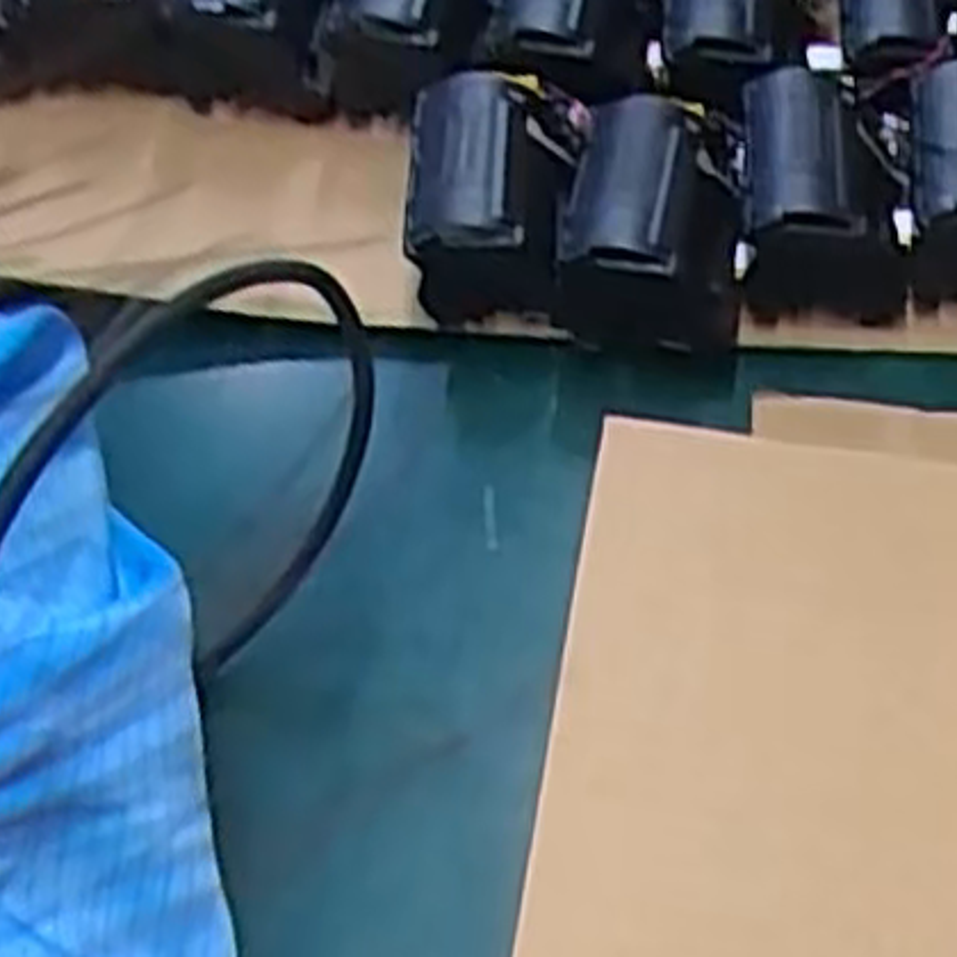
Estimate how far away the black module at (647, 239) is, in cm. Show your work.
Opposite edges: (647, 95), (647, 346)
True size ≈ 7.2 cm
Apparent size = 346 - 95 = 251 px
Focal length ≈ 1600 px
Depth = focal length · true size / apparent size = 1600 · 7.2 / 251 = 45.9 cm
